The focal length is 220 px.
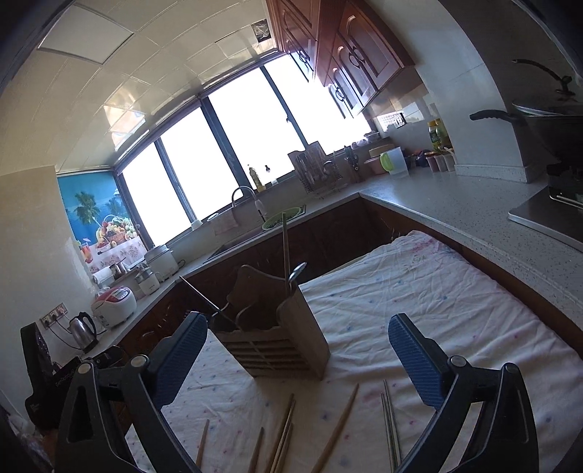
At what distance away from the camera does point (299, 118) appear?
178.5 cm

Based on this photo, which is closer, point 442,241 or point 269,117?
point 442,241

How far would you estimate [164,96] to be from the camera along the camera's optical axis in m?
1.43

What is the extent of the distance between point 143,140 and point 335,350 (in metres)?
2.64

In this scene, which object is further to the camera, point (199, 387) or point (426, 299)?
point (199, 387)

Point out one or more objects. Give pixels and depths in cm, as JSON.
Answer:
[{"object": "counter", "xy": [456, 204], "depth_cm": 46.2}]

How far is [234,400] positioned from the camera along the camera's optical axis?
309 millimetres

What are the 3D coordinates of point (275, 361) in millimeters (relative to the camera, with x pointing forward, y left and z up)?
(303, 30, -166)

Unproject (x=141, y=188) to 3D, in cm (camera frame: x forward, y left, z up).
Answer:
(201.4, 173.9, 69.3)

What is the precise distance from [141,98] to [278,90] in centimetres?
125.0

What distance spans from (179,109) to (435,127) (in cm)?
222.5

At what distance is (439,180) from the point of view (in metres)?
0.71

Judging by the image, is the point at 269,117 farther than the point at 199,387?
Yes

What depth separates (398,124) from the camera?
1320mm

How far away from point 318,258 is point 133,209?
7.076 ft

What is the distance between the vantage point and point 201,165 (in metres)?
1.96

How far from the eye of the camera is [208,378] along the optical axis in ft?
1.29

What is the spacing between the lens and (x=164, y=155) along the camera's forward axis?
6.237 feet
